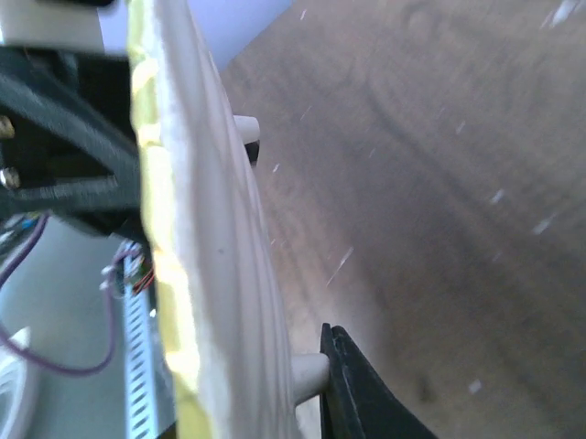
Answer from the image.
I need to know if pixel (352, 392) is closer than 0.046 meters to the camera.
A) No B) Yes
A) No
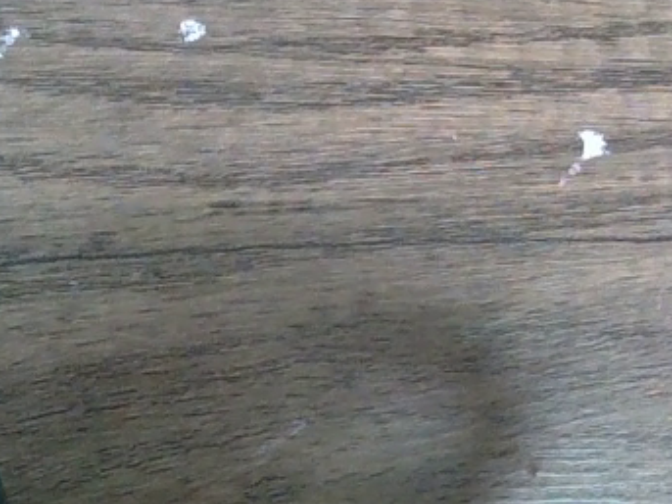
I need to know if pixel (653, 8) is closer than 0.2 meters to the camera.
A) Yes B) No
A) Yes
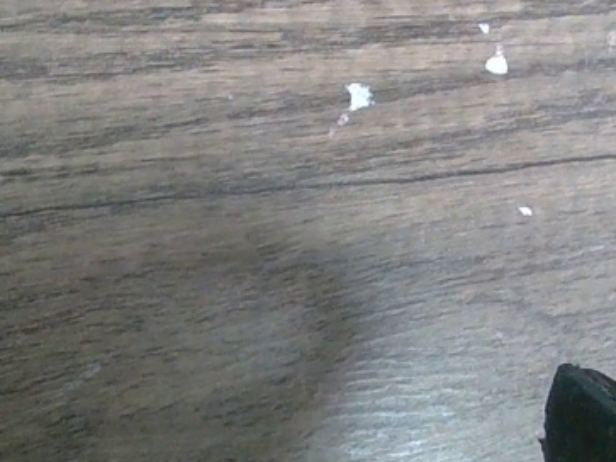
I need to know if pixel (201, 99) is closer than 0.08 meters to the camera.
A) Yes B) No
B) No
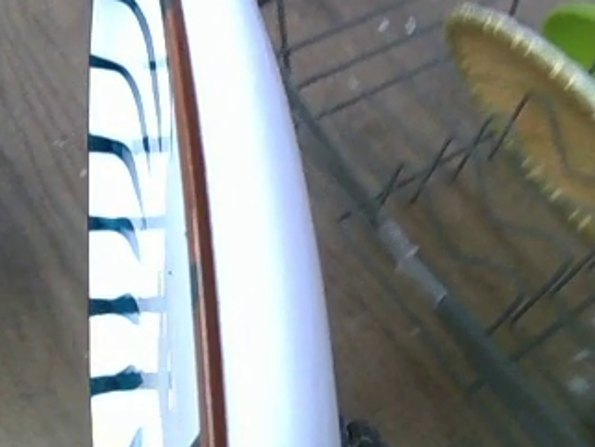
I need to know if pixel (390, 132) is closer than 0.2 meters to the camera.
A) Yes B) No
B) No
